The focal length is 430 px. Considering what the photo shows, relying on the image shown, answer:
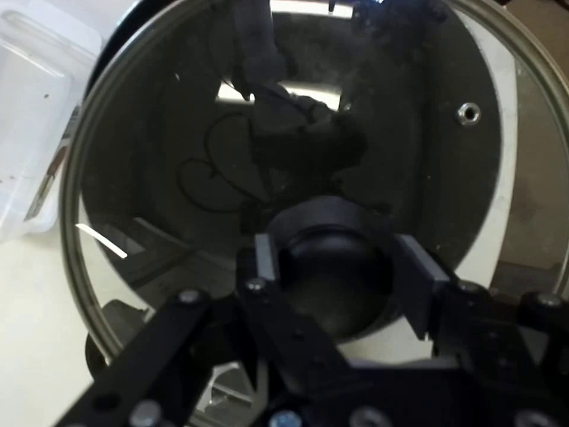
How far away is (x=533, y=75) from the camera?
0.199 m

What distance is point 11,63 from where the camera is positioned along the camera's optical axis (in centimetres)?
33.0

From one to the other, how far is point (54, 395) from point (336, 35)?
0.432 m

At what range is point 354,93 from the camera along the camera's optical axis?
0.213 meters

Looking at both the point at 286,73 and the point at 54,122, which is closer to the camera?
the point at 286,73

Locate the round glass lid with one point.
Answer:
(181, 167)

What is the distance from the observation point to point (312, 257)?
0.163m

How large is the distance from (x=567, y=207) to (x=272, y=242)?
152 mm

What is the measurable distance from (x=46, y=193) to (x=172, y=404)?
0.281 metres

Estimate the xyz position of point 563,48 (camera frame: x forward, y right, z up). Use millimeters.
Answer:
(1059, 641, 382)

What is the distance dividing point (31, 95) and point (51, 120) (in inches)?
2.97

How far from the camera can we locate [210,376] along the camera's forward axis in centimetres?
11.8

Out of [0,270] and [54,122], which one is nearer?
[54,122]

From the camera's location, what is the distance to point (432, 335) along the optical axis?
139 mm

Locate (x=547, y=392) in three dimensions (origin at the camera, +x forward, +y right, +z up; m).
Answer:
(0.084, 0.048, -0.033)

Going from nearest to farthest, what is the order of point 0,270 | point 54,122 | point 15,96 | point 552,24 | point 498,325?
point 498,325 → point 54,122 → point 15,96 → point 0,270 → point 552,24

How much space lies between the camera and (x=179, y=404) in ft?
0.323

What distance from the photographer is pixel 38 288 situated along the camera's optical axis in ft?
1.285
